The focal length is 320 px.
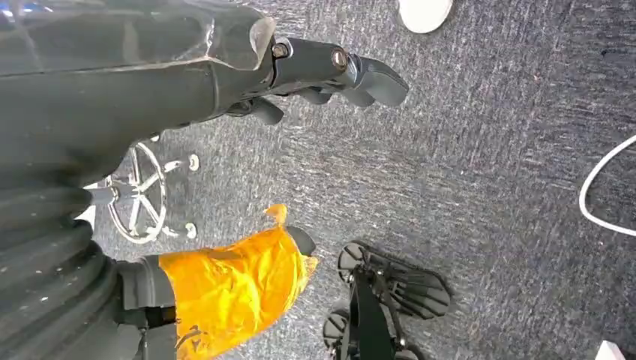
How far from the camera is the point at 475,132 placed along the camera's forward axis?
1.811 feet

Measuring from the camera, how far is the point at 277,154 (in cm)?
76.4

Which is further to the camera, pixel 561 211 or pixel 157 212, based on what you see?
pixel 157 212

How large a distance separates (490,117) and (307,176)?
385 mm

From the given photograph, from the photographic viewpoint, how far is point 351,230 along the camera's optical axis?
0.694 m

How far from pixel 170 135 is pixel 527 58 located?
89.1 cm

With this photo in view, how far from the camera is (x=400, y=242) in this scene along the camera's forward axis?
64.3cm

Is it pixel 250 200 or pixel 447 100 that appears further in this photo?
pixel 250 200

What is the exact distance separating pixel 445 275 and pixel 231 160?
574 mm

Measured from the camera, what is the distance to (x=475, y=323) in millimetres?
586

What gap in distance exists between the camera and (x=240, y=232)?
858 mm

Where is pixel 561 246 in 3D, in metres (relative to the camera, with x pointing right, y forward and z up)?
(0.380, 0.507, -0.103)

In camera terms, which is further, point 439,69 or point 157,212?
point 157,212

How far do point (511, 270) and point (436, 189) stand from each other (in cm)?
18.5

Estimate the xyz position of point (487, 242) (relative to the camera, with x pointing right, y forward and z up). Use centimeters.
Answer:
(28.9, 56.2, -10.7)

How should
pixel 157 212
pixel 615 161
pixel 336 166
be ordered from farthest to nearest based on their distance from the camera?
pixel 157 212 → pixel 336 166 → pixel 615 161

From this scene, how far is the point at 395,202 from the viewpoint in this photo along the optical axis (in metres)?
0.638

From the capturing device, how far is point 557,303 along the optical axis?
51.8 cm

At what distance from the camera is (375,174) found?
652 millimetres

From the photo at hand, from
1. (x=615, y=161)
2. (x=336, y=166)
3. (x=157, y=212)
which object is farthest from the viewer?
(x=157, y=212)

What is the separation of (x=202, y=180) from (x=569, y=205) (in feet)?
2.733

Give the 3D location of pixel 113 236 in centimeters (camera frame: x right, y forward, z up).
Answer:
(-76.6, 116.3, -20.1)

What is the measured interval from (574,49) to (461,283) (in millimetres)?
420
